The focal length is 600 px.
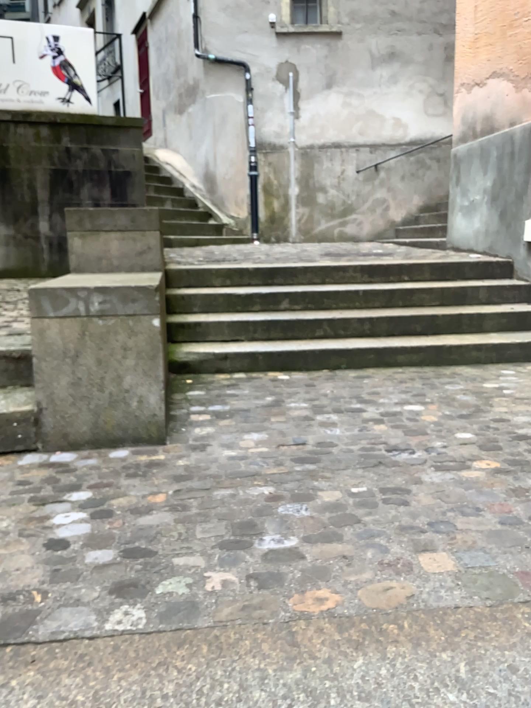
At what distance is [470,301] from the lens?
4.36 metres

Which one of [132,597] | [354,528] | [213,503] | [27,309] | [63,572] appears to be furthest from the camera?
[27,309]

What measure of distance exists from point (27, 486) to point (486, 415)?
1.99 metres

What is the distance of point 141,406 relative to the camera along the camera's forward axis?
7.98 ft

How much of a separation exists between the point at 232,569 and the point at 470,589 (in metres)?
0.58

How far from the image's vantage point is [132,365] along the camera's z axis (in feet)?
7.85

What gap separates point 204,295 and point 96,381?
1.97 meters

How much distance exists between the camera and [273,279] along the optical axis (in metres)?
4.52

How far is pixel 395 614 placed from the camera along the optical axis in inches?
52.6

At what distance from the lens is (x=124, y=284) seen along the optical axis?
2.33m

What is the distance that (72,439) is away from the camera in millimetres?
2398

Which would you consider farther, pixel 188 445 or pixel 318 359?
pixel 318 359

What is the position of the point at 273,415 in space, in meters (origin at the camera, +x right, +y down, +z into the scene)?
(0.04, 0.33, 2.84)

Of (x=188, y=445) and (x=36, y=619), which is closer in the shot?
(x=36, y=619)

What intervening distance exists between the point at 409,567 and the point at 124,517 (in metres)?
0.85

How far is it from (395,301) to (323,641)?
3388 mm

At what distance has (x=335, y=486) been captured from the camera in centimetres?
202

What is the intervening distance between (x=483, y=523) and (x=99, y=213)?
2.49 meters

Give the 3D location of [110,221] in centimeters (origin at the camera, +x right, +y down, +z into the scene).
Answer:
(-84, -68, 324)

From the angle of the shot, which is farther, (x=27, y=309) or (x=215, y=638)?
(x=27, y=309)

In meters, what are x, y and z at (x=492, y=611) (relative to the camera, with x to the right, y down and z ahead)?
(0.52, 0.60, 1.35)

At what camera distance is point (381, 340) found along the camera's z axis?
158 inches

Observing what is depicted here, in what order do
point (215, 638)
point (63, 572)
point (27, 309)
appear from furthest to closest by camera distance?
1. point (27, 309)
2. point (63, 572)
3. point (215, 638)
